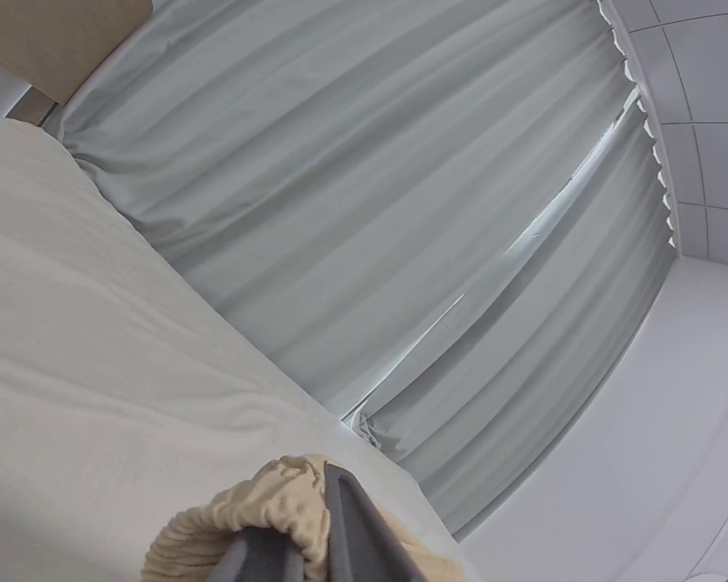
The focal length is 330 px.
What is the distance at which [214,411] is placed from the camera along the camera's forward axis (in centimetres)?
44.5

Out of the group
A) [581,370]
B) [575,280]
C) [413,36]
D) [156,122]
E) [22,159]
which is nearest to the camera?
[22,159]

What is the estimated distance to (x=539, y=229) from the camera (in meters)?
1.401

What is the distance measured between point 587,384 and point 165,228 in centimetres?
233.8

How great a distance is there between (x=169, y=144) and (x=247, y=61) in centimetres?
34.3

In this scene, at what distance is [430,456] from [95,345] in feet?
5.211

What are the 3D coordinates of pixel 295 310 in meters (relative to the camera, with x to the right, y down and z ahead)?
(-0.227, 0.065, 1.073)

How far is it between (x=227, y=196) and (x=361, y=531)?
965 mm

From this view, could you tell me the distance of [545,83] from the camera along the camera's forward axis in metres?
1.227

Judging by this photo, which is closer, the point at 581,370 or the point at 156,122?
the point at 156,122

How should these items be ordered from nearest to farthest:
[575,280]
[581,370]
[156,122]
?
[156,122]
[575,280]
[581,370]

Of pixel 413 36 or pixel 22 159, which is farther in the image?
pixel 413 36

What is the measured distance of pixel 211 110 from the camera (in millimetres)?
809

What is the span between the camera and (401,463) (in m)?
1.476

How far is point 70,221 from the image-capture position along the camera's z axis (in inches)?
17.33

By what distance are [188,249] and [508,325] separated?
1.301 m

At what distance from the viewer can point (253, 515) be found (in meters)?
0.059

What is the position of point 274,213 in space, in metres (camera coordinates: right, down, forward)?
(-0.272, -0.241, 0.974)

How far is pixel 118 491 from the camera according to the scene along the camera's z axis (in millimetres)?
191

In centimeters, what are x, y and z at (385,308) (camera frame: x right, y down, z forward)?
(7.9, 6.1, 119.2)

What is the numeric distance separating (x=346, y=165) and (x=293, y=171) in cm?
16.8

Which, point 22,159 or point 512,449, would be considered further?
point 512,449

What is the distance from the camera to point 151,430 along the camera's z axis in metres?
0.286
